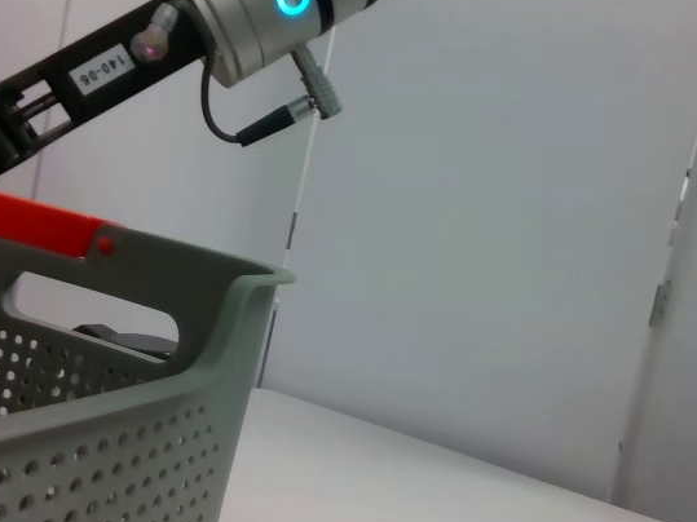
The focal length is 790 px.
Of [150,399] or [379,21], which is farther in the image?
[379,21]

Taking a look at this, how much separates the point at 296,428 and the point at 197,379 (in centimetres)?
52.4

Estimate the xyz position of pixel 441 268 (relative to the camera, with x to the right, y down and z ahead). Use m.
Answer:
(0.101, 0.008, 0.852)

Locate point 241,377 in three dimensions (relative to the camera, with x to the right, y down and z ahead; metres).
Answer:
(-0.045, 0.050, 0.334)

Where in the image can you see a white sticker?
(102,65)

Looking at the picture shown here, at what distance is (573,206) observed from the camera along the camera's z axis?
812 millimetres

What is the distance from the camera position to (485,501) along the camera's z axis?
69.6cm

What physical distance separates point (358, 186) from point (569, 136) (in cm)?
23.0

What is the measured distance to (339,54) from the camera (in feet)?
2.898

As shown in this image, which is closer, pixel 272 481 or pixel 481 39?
pixel 272 481

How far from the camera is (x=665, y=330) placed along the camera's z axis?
2.587ft

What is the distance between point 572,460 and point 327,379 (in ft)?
0.897

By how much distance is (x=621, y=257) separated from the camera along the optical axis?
31.48 inches

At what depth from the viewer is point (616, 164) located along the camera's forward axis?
800mm

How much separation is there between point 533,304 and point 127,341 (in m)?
0.484

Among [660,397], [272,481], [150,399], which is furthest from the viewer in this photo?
[660,397]

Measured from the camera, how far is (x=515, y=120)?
2.717ft

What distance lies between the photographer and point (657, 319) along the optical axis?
79.1cm
